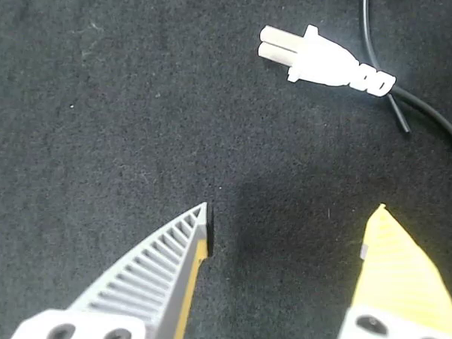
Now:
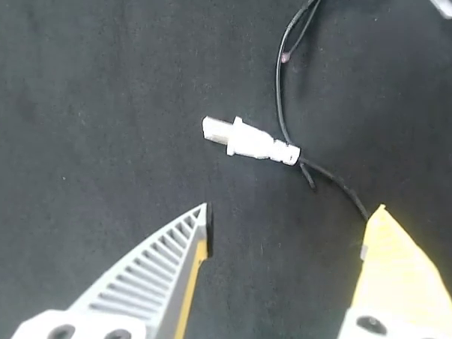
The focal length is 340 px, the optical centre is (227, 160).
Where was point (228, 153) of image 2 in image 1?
[291, 79]
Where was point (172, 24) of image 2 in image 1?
out of view
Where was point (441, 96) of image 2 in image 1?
out of view
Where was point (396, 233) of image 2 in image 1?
on the gripper
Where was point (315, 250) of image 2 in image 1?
[406, 216]
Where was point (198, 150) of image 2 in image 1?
[247, 79]
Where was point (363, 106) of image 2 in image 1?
out of view
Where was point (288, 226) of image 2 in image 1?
[370, 184]
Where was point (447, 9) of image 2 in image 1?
out of view
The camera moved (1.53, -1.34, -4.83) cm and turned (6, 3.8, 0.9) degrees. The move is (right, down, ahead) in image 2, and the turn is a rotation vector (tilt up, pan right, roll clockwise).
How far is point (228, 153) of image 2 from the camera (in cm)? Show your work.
Match in image 1: (291, 79)
Lens distortion: small
Without the rotation = (291, 79) rotated by (-6, -3.8, -0.9) degrees = (266, 116)
Shift in x = 266 - 228 = 38 px
Pixels from centre = 266 - 227 = 39 px
Depth = (focal length * move right - pixels from centre * move ahead) / shift = (340 * 1.53 - 39 * (-4.83)) / 38 = (520.2 - (-188.37)) / 38 = 708.57 / 38 = 18.6 cm
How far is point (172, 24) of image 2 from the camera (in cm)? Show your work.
Match in image 1: out of view, so can't triangulate
Estimated depth: about 20.7 cm
